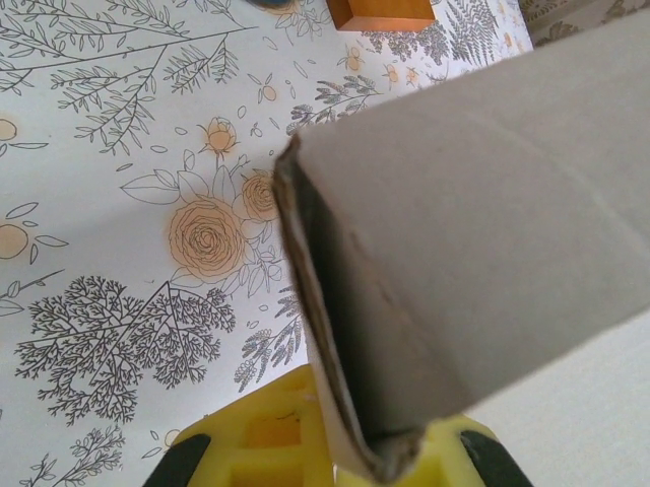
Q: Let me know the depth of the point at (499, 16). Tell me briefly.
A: 50.8cm.
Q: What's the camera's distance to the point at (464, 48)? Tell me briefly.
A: It's 42.3cm away.
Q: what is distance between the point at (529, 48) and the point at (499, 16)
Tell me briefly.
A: Roughly 9.4cm in a straight line.
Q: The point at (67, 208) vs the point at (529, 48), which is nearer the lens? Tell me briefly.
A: The point at (67, 208), it seems.
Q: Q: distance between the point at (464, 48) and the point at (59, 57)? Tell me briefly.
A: Approximately 39.1cm.
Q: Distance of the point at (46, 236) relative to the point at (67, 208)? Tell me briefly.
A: Close to 1.4cm.
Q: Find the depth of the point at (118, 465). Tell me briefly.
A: About 15.5cm from the camera.
